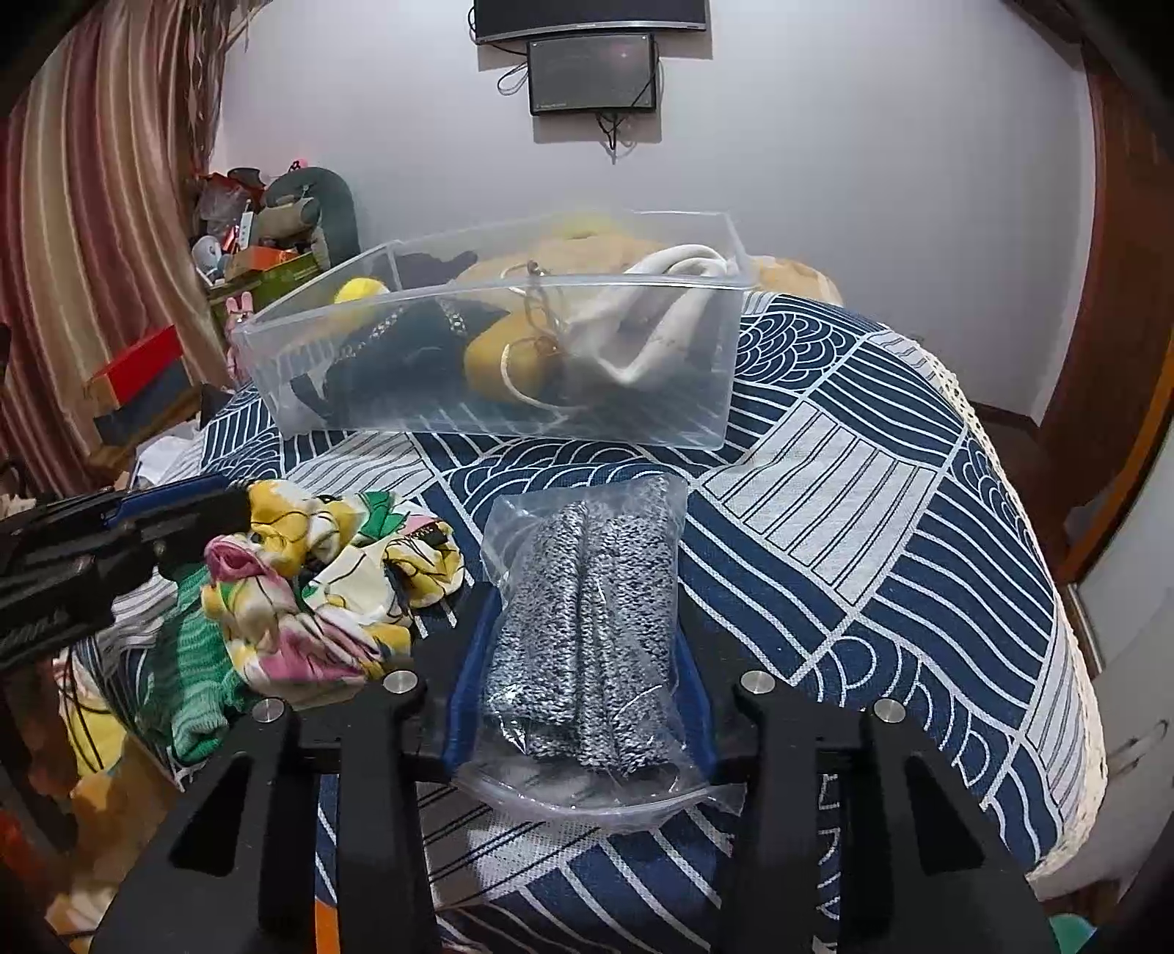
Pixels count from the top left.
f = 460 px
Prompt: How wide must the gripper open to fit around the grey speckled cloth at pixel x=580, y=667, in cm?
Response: I'd say 3.9 cm.

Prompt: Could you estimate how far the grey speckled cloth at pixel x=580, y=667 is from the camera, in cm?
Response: 9.0 cm from the camera.

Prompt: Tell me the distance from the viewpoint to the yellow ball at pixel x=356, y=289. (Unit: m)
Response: 0.241 m, roughly.

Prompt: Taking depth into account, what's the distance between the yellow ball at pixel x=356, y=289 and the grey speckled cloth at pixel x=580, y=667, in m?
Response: Around 0.260 m, point to point.

